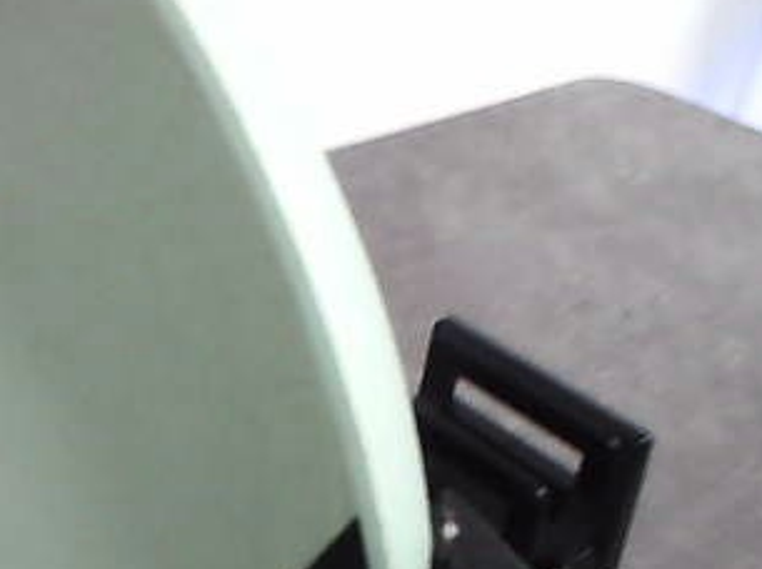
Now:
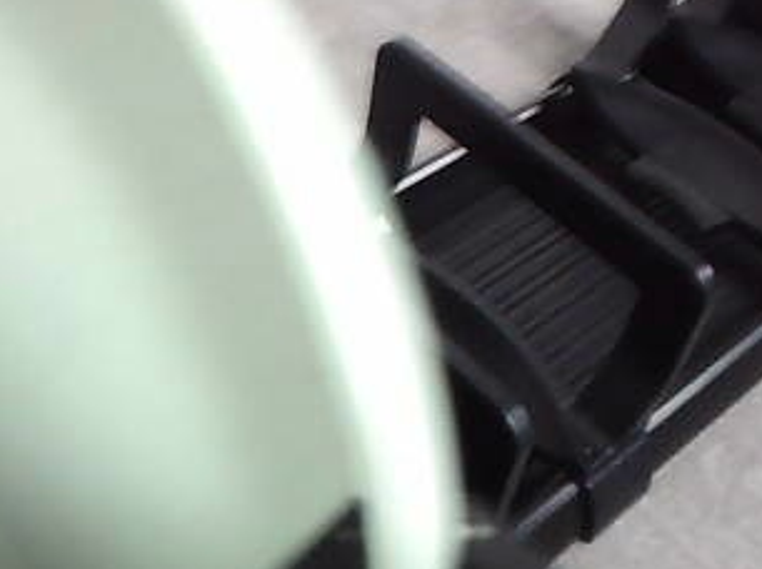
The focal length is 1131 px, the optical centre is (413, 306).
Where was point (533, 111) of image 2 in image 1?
hidden
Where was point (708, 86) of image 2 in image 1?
hidden
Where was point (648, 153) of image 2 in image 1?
hidden
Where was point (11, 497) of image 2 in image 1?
out of view
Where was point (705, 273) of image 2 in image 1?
out of view
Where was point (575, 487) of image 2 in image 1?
out of view
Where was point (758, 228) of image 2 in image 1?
out of view
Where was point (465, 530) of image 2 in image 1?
on the gripper
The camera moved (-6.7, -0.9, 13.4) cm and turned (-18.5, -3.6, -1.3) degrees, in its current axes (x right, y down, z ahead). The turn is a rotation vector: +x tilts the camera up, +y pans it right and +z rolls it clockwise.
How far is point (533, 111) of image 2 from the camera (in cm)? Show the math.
Match in image 1: hidden, so can't triangulate
Depth by eye ≈ 36.3 cm
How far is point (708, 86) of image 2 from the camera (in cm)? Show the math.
Match in image 1: hidden, so can't triangulate
Depth by eye ≈ 37.6 cm
